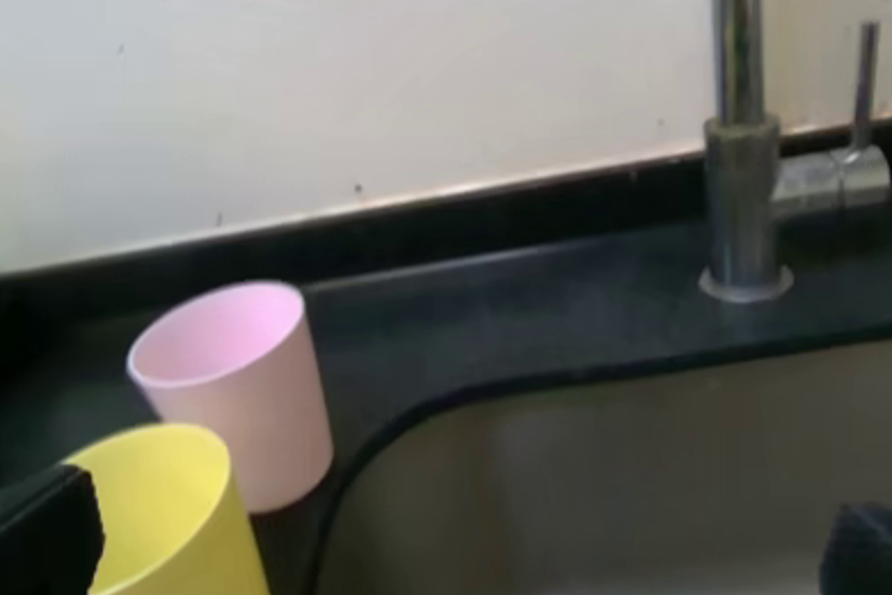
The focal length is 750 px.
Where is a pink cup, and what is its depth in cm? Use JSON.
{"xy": [193, 355], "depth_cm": 33.1}
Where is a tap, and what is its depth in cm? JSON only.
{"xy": [767, 188], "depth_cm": 38.2}
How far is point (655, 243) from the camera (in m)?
0.482
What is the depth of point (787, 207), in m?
0.387
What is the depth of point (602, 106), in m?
0.482
